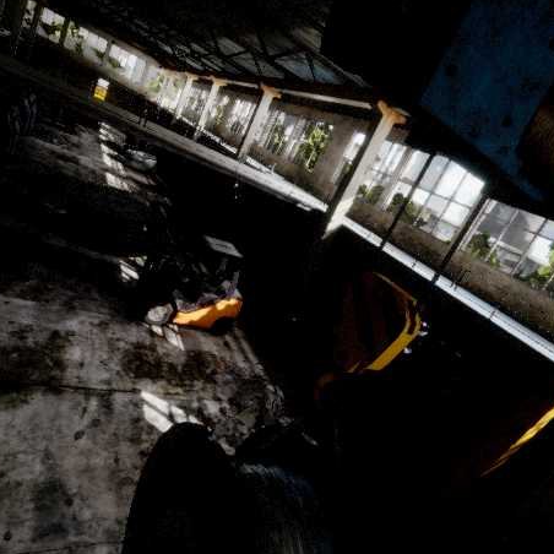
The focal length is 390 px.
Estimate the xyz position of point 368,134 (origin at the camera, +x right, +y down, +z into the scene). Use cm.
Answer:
(288, -446, 1218)

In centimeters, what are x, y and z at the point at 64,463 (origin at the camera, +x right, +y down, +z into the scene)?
(-302, 267, 573)

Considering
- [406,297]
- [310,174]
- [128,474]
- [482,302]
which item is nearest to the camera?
[406,297]

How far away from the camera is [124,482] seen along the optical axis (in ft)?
19.1

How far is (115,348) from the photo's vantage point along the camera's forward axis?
339 inches

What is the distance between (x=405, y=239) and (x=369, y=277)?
12.4 metres

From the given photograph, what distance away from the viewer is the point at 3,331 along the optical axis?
765cm

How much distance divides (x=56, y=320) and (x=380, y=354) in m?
8.43

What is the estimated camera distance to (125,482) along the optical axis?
230 inches

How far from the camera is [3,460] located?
5.42m

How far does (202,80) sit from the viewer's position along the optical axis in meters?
42.9

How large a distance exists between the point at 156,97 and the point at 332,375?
5172 cm

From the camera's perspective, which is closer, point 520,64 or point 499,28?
point 499,28

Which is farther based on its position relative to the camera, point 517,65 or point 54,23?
point 54,23

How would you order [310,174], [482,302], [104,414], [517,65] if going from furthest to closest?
[310,174]
[482,302]
[104,414]
[517,65]

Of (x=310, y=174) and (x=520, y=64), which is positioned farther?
(x=310, y=174)

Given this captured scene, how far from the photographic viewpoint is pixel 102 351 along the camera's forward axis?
8.35 metres

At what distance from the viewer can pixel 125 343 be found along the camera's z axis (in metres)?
8.93

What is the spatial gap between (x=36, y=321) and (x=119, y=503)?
4509mm

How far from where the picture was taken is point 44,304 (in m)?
8.98

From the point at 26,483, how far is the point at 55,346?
3.14m

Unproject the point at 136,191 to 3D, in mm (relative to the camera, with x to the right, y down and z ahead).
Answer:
(-7583, -4648, 21826)

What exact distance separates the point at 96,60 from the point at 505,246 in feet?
221
